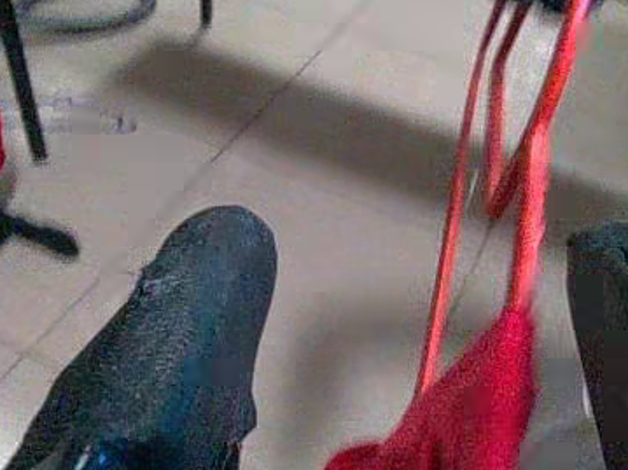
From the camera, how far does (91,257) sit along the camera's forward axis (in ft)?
3.911

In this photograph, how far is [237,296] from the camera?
0.079m

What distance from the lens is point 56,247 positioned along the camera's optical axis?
118.6 cm

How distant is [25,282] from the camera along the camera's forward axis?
3.794ft

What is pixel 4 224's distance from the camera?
1.208 m

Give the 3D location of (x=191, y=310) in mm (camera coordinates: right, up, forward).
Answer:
(-12, -8, 73)

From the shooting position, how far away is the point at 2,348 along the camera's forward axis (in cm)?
108.1

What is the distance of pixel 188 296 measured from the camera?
7.5cm

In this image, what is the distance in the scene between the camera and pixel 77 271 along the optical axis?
3.848ft

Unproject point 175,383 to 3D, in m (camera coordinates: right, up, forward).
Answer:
(-0.012, -0.013, 0.065)

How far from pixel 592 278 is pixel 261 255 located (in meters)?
0.042
